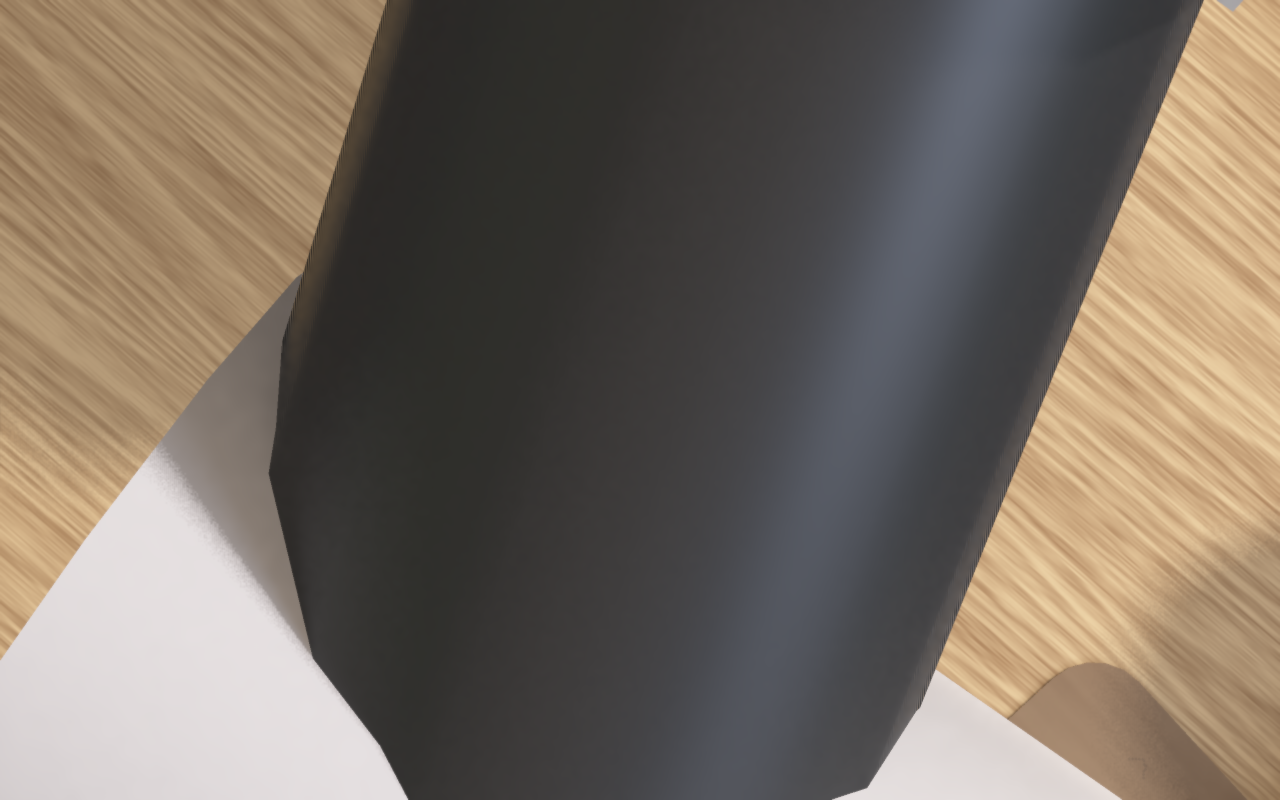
distance camera the spot at (427, 508)
I need it in mm. Return JSON.
Answer: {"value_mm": 492}
In this image, is the spot at (1215, 780) over 470 millimetres away from the camera? Return JSON.
Answer: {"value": true}
How far away does the spot at (527, 579) sit from the point where this was shot? I need it in mm. Return JSON.
Answer: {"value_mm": 489}
Is the spot at (653, 609) out past 700 millimetres from the camera? Return JSON.
Answer: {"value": false}
Tell me the distance from the viewpoint to the spot at (957, 32). I need it in mm. Return JSON.
Answer: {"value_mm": 458}
How far away does the spot at (963, 226) sit from the point where this was shot? I need it in mm. Return JSON.
Answer: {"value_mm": 471}
What is the distance between the camera and the spot at (533, 736)? I need it in mm. Return JSON.
Answer: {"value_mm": 498}
